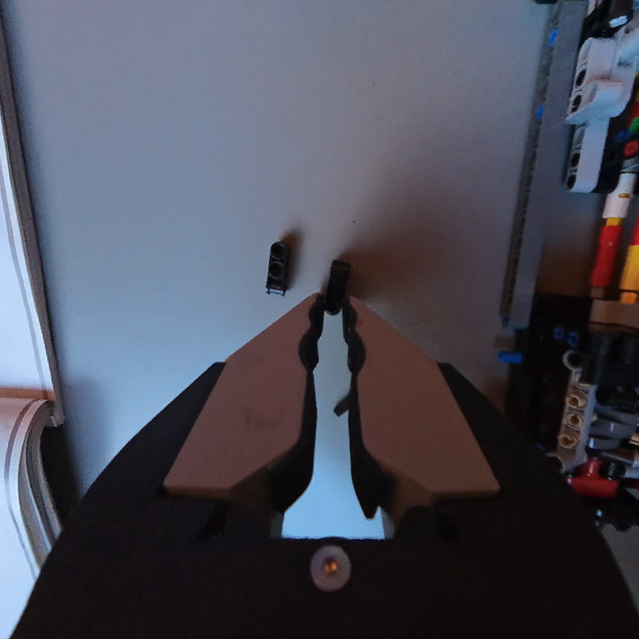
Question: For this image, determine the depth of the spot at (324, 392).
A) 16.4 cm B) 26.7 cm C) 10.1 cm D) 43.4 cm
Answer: A

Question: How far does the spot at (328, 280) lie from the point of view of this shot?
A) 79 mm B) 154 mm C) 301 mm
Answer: B

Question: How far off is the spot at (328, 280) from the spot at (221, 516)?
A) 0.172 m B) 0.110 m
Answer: B

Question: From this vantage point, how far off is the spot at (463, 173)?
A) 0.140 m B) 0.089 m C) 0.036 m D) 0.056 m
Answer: A

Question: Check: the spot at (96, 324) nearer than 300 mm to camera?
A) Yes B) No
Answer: A

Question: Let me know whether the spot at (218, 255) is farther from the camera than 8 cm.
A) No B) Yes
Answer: B

